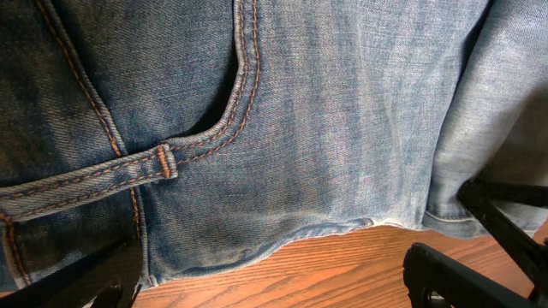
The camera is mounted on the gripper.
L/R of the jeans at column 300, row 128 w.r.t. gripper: right
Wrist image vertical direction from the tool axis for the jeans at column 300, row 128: up
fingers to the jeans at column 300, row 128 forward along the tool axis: 5 cm
